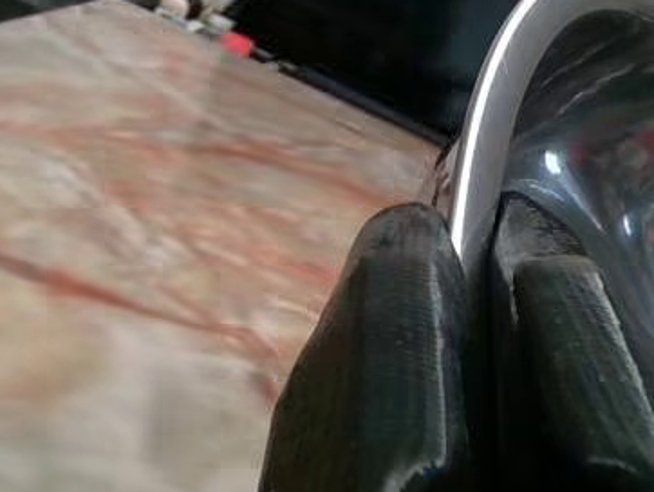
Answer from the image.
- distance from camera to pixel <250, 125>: 0.777 m
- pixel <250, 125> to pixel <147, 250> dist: 0.351 m
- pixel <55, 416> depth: 0.307 m
